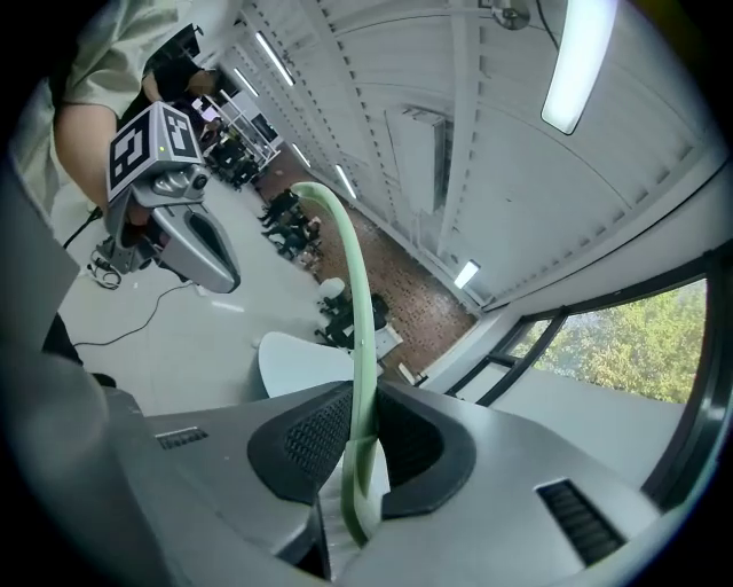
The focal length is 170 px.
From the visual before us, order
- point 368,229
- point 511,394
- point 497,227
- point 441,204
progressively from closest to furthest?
1. point 511,394
2. point 497,227
3. point 441,204
4. point 368,229

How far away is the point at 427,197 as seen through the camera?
8.524 feet

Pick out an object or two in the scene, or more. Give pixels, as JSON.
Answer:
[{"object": "brush", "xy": [359, 310]}]

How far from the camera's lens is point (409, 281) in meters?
4.878

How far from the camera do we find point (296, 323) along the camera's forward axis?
2.669 metres

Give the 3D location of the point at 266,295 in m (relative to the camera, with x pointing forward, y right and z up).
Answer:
(2.455, -1.523, -0.077)

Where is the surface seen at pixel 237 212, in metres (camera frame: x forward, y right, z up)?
(3.485, -3.137, 1.904)

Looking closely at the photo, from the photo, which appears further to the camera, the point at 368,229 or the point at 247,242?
the point at 368,229

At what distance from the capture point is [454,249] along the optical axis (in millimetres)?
3732

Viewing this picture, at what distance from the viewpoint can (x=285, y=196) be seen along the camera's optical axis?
4.620 meters

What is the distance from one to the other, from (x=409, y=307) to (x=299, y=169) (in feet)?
22.863

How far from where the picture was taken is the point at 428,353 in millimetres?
4250

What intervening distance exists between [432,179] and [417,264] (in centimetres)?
293.5

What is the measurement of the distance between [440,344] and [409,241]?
308.9 cm

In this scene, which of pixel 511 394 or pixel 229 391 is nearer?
pixel 229 391

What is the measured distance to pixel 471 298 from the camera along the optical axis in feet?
13.936

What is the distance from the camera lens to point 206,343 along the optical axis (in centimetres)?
109.2

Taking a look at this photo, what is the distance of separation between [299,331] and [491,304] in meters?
4.198
